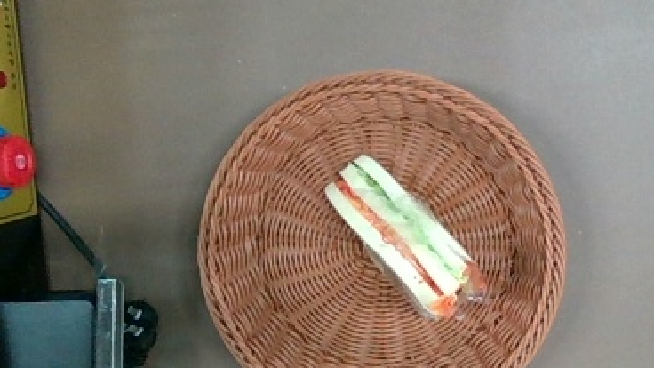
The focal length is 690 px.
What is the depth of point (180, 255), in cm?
60.8
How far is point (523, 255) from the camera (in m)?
0.57
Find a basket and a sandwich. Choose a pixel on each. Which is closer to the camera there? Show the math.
Basket: pixel (279, 333), depth ≈ 59.1 cm
Sandwich: pixel (402, 237), depth ≈ 50.1 cm
Depths: 50.1 < 59.1
Answer: sandwich
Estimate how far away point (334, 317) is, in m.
0.60
